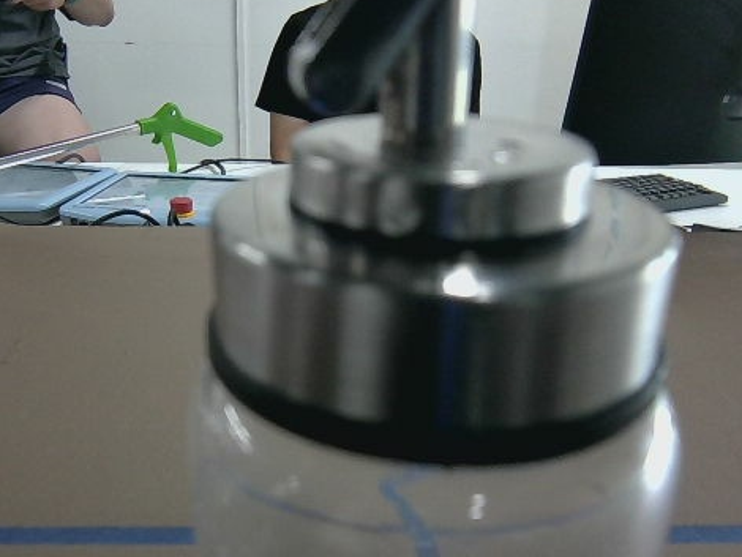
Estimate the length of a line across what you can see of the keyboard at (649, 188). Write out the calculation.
Physical span ≈ 15.8 cm
Edges: (611, 178), (713, 206)
Apparent span = sqrt((713 - 611)^2 + (206 - 178)^2) = 106 px
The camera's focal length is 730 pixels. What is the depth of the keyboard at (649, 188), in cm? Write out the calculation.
Depth = focal length * physical span / apparent span = 730 * 15.8 / 106 = 108.8 cm
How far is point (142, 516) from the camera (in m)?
0.31
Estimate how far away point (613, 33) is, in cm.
70.4
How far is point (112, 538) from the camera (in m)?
0.29
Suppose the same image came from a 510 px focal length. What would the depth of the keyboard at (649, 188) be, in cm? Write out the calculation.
Depth = focal length * physical span / apparent span = 510 * 15.8 / 106 = 76.0 cm
